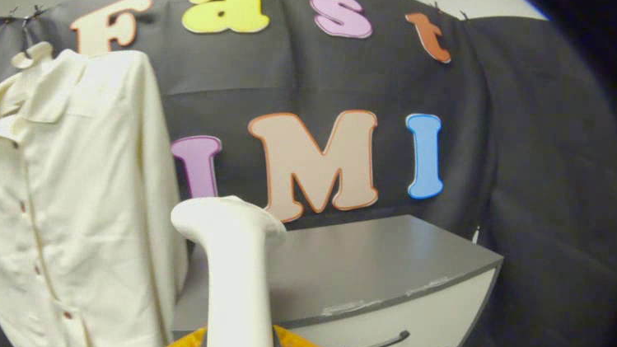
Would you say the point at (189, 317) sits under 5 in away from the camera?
No.
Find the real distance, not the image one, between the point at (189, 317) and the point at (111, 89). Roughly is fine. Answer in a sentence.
The direct distance between the point at (189, 317) and the point at (111, 89) works out to 13 in.
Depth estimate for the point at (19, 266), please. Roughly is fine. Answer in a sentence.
The range from the camera to the point at (19, 266) is 7 in.
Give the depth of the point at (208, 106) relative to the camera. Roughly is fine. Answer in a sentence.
Measured from the camera, the point at (208, 106) is 24 in away.
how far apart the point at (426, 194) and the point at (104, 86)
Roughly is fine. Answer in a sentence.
The point at (426, 194) and the point at (104, 86) sit about 35 in from each other.
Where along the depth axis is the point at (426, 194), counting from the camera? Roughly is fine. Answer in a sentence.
The depth of the point at (426, 194) is 33 in.
